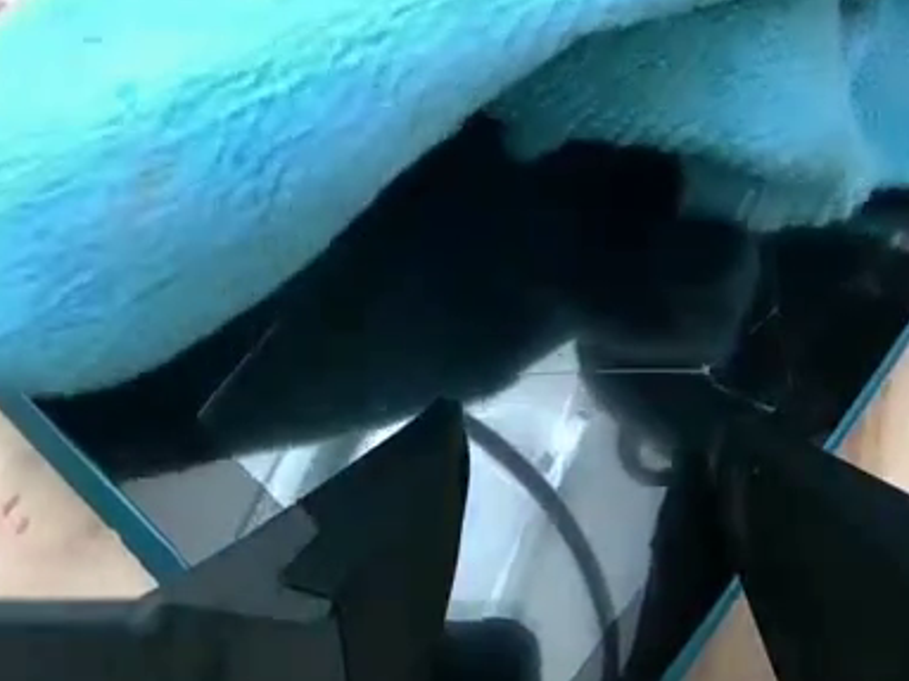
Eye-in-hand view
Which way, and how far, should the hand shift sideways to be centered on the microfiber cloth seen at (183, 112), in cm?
4.8 centimetres to the left
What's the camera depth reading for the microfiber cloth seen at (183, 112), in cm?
8.5 centimetres
